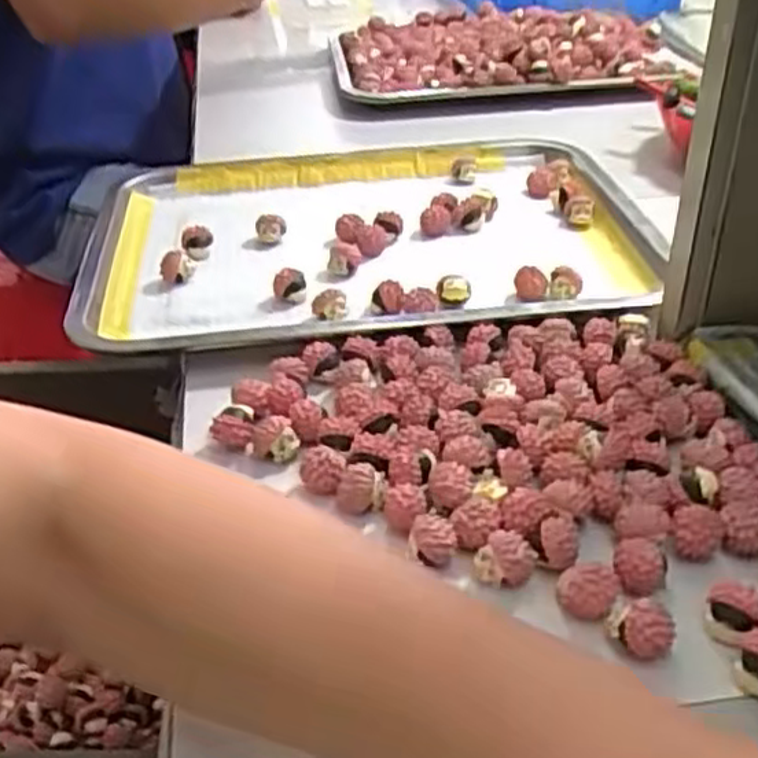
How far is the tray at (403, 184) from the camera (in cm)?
58.6
